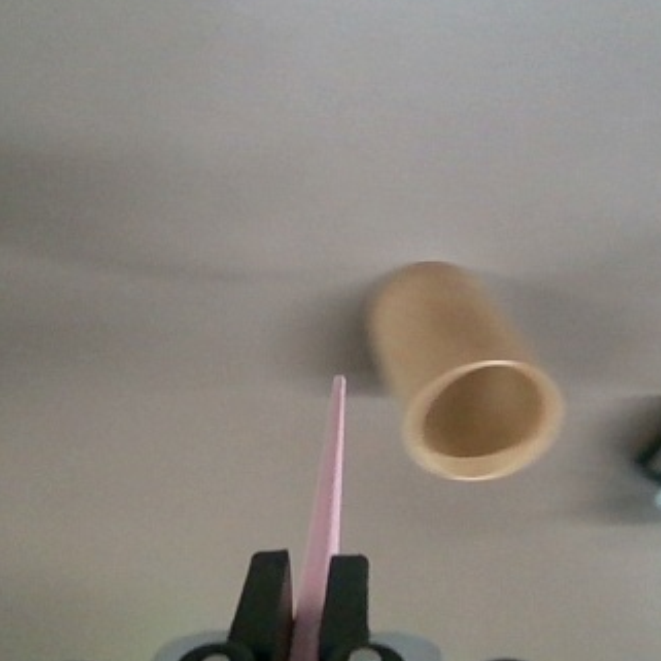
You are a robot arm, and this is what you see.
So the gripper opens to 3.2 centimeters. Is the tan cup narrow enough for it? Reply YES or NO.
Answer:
NO
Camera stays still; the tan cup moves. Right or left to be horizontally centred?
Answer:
Left
